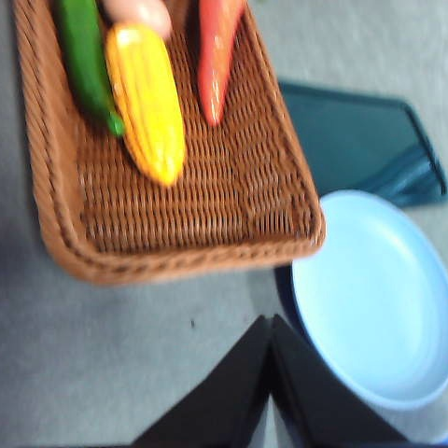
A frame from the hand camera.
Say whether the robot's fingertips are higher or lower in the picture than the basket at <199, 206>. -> Lower.
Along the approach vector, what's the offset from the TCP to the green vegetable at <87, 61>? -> Approximately 22.9 centimeters.
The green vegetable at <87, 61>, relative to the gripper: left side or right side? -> Left.
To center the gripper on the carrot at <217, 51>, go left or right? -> Left.
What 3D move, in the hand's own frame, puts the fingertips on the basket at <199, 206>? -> 5.9 centimeters left; 3.6 centimeters down; 22.2 centimeters forward.
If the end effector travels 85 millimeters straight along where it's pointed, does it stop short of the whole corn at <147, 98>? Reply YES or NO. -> YES.
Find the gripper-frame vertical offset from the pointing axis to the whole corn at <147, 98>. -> 4.9 centimeters up.
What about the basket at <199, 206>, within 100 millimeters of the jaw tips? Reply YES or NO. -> NO.
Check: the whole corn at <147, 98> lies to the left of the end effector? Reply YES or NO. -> YES.
